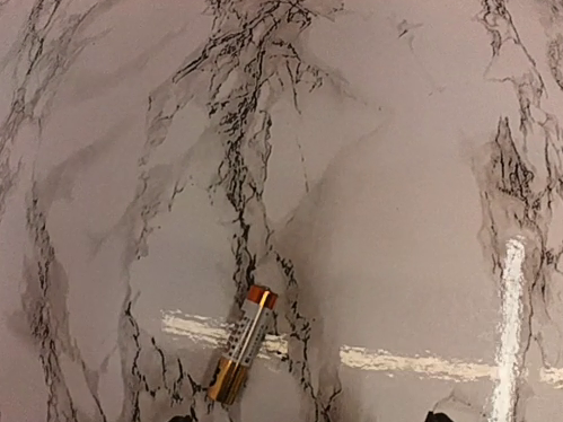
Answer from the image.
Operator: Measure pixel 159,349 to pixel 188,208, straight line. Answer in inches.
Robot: Straight line: 2 inches.
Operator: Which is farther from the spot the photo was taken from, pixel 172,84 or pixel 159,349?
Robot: My answer is pixel 172,84.
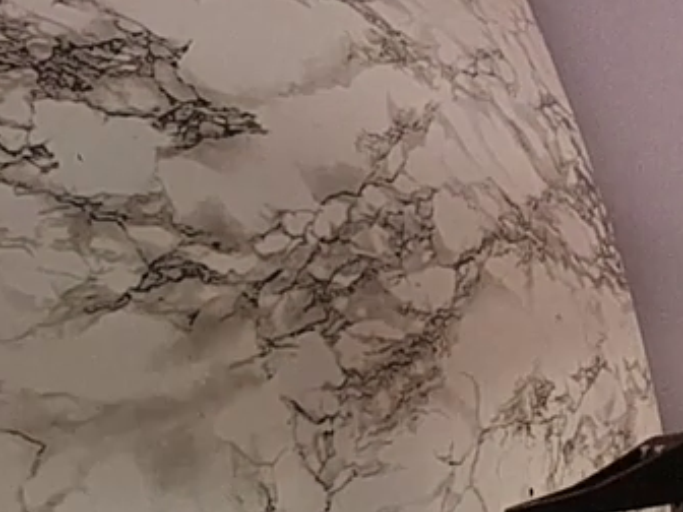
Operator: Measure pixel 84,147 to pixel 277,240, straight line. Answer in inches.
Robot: Straight line: 4 inches.
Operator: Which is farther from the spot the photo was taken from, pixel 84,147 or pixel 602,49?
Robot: My answer is pixel 602,49.
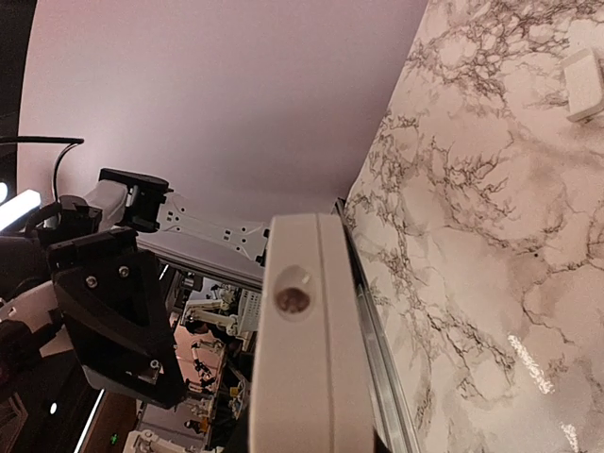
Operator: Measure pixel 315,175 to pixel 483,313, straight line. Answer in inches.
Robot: Straight line: 22 inches.
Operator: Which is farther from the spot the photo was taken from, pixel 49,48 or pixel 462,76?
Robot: My answer is pixel 49,48.
